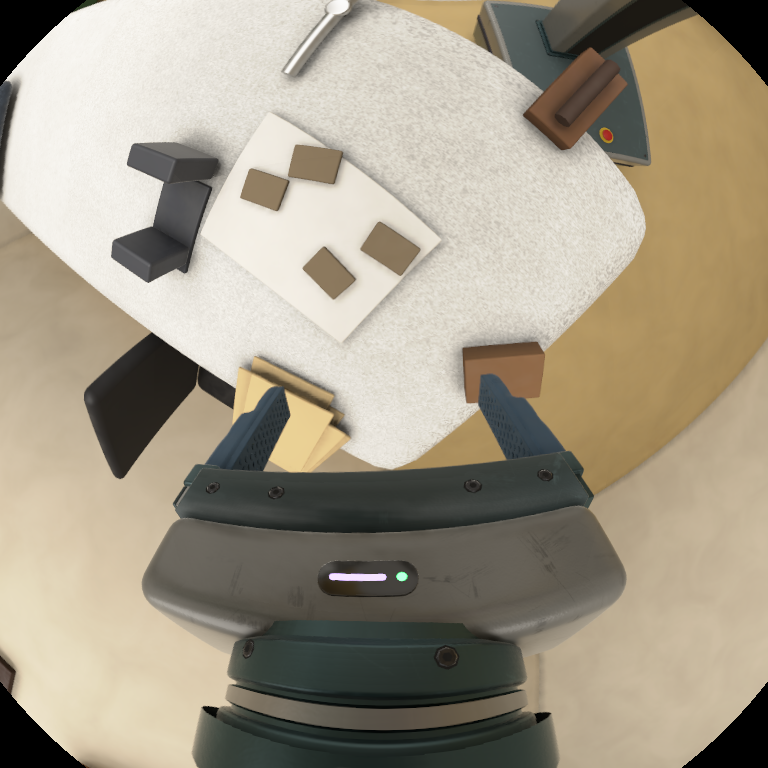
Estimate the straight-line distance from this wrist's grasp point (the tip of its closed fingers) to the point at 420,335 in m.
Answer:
0.17

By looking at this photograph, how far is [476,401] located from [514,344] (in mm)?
79

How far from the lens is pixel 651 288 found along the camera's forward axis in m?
0.85

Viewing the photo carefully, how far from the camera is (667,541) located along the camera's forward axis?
997 mm

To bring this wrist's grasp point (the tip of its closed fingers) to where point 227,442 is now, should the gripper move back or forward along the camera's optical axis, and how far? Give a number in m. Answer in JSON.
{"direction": "back", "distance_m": 0.053}

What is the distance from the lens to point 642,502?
1317 mm

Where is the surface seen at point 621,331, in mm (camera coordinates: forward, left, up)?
(997, -1065, 235)

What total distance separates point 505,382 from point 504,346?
4.0 centimetres

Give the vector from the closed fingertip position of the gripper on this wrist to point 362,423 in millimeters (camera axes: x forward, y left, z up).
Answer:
(250, 29, -50)

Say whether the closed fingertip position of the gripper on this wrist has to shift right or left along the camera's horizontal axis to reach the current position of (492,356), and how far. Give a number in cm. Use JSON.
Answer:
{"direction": "right", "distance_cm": 11.5}

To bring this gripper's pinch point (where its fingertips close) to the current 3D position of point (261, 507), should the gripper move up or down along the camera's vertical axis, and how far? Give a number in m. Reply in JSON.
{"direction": "down", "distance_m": 0.024}

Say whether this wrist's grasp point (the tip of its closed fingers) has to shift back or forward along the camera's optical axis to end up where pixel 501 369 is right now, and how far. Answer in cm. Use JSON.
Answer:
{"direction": "forward", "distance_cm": 13.2}

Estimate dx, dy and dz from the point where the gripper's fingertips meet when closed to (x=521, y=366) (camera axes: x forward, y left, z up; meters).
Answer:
(0.126, -0.148, 0.025)

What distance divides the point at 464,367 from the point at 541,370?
0.288 feet

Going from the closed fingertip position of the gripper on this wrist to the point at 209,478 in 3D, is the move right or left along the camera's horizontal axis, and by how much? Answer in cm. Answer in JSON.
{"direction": "left", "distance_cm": 5.1}

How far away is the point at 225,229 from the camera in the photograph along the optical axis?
25.8 centimetres

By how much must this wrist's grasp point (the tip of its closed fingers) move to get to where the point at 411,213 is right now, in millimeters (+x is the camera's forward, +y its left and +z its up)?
(72, -26, 162)

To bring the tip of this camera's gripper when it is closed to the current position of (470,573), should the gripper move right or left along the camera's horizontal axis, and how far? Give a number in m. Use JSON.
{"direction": "right", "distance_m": 0.017}

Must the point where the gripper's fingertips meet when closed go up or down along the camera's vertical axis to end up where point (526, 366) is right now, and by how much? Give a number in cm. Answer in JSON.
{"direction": "up", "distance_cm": 2.5}

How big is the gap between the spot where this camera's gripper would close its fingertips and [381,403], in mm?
223
